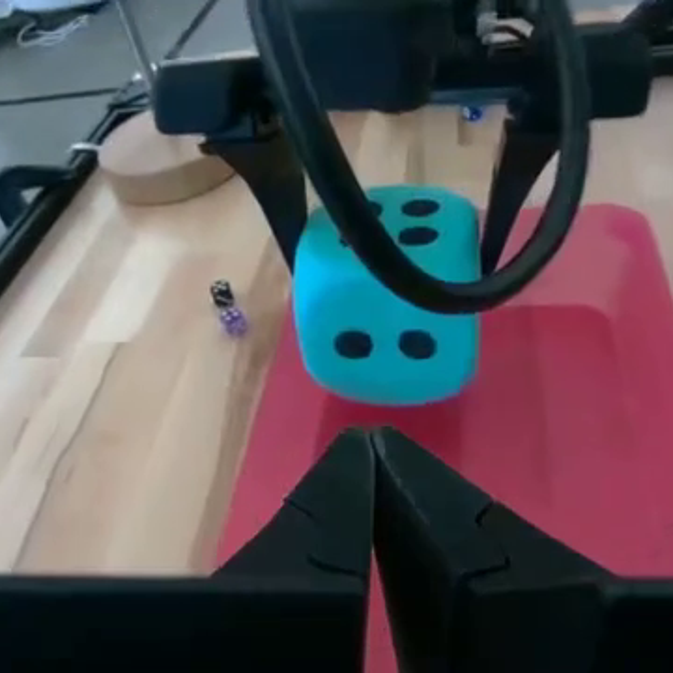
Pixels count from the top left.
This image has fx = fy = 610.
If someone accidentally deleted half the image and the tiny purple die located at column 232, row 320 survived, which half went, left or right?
right

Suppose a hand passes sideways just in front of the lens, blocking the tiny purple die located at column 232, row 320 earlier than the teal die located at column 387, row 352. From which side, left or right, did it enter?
left

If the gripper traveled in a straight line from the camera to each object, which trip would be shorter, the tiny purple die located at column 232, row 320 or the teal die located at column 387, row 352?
the teal die

